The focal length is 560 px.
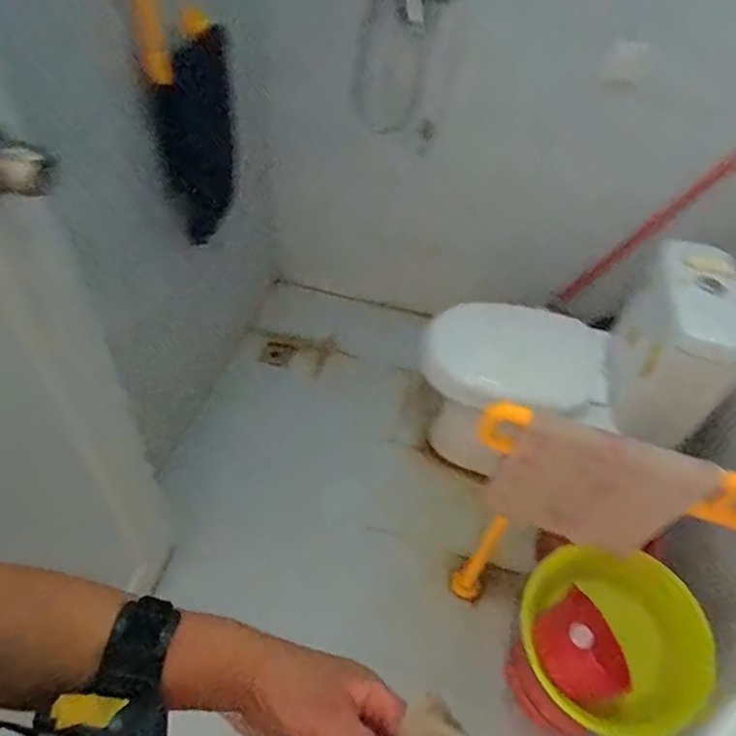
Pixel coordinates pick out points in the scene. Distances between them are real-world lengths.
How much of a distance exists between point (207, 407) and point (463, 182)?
3.265ft

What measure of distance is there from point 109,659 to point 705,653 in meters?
1.09

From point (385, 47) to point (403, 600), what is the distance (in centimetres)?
130.6

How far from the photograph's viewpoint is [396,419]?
5.821 feet

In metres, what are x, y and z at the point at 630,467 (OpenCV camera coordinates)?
(0.447, 0.169, 0.946)

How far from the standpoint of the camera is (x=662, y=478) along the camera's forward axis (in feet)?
3.02

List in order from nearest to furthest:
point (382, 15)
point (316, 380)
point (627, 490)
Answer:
1. point (627, 490)
2. point (382, 15)
3. point (316, 380)

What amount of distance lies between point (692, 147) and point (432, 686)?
5.062 ft

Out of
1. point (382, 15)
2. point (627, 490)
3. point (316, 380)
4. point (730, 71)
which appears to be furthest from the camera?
point (316, 380)

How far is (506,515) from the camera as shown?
1324 millimetres

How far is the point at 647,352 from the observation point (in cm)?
122.6

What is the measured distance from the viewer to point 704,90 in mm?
1424

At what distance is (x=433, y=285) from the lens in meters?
1.94

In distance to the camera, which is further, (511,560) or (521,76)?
(521,76)

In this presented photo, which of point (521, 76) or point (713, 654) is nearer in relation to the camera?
point (713, 654)

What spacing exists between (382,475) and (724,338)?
0.81m

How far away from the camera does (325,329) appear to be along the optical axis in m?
1.86

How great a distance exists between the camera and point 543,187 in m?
1.68

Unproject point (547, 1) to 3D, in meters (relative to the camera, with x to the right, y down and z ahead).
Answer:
(0.440, -0.897, 1.361)

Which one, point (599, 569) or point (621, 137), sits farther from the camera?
point (621, 137)

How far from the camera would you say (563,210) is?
1749 millimetres

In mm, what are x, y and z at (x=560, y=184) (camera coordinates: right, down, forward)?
(582, -555, 1682)

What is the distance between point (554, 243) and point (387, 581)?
3.819ft
